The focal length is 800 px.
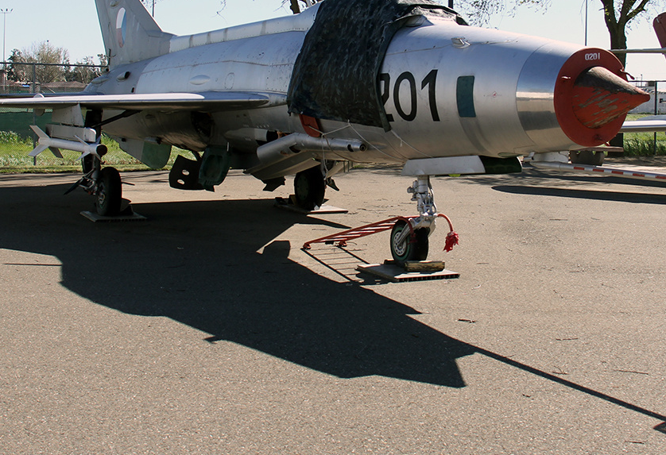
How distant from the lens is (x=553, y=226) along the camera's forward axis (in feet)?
37.5

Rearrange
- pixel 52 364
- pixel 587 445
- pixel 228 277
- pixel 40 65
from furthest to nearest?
pixel 40 65, pixel 228 277, pixel 52 364, pixel 587 445

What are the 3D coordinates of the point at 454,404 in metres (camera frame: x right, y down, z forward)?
(0.69, 0.99, 4.55)

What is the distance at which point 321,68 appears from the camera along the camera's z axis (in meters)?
8.54

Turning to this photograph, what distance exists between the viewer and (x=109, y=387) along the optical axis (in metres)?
4.85

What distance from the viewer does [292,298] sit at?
7.11 metres

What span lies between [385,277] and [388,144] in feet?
4.36

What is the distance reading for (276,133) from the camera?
10043 millimetres

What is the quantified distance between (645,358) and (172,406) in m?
3.07

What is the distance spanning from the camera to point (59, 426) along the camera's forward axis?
4281mm

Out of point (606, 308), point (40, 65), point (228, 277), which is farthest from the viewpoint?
point (40, 65)

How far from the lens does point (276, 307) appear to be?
6.78m

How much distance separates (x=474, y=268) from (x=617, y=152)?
20616 mm

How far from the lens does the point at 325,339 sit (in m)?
5.83

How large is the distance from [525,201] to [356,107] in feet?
23.9

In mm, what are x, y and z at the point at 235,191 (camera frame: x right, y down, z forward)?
(-1939, -734, 16371)

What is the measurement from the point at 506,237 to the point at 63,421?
7.20 meters

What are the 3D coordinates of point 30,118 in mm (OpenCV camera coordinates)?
(-9356, -3423, 25708)

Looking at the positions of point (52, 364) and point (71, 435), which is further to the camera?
point (52, 364)

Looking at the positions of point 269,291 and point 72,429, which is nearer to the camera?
point 72,429

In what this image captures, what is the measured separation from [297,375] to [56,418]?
138cm

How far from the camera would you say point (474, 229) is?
11.1m
